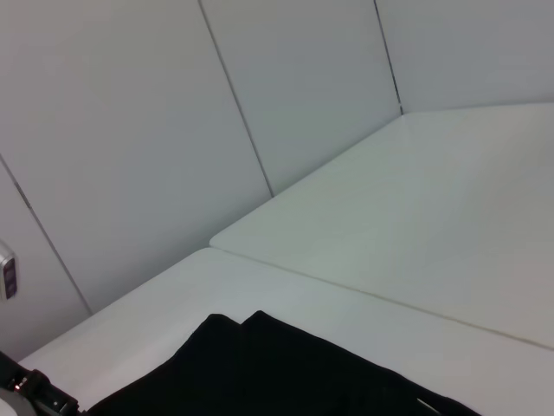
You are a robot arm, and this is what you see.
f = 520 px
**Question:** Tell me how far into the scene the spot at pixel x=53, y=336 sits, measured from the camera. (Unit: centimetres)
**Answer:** Approx. 85.0 cm.

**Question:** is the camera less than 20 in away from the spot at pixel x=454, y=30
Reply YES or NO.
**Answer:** NO.

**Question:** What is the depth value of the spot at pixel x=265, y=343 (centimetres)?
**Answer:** Approx. 58.1 cm.

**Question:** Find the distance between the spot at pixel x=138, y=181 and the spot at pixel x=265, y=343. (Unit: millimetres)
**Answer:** Approx. 419 mm.

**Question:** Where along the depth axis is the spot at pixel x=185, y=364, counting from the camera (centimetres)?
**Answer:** Approx. 58.9 cm.

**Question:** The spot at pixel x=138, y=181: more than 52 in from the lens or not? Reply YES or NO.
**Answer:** NO.

